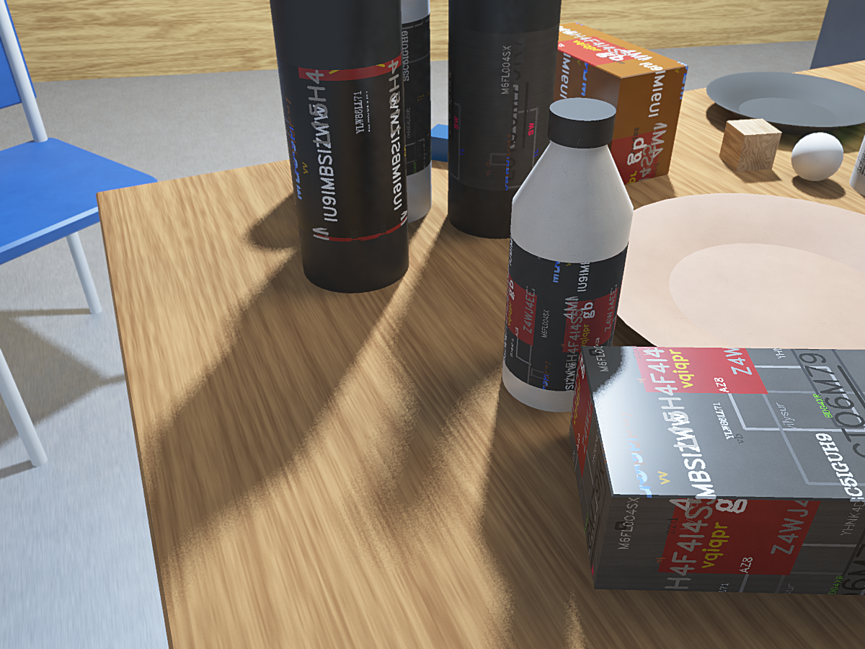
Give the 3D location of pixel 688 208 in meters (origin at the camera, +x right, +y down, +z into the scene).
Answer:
(0.195, -0.089, 0.576)

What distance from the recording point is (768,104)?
0.795m

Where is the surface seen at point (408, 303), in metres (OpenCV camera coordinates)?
(-0.016, -0.014, 0.502)

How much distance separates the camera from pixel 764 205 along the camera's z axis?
57.8cm

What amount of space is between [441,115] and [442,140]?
2.494 m

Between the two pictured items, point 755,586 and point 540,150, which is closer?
point 755,586

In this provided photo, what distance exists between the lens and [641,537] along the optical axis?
0.987ft

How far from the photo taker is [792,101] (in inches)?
31.55

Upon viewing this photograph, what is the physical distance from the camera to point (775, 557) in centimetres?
30.5

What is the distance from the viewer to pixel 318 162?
1.508 ft

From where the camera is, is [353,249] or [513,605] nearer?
[513,605]

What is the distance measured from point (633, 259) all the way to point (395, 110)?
0.635 ft

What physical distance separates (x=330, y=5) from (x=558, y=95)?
310mm

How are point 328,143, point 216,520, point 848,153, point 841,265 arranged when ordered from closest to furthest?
point 216,520 → point 328,143 → point 841,265 → point 848,153

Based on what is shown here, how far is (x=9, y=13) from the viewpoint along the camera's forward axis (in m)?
1.531

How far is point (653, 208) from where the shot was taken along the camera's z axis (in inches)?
22.47

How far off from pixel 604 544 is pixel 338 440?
0.153 m

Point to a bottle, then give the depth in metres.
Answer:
(565, 256), 0.357 metres

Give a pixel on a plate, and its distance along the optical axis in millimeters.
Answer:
(790, 101), 802 millimeters
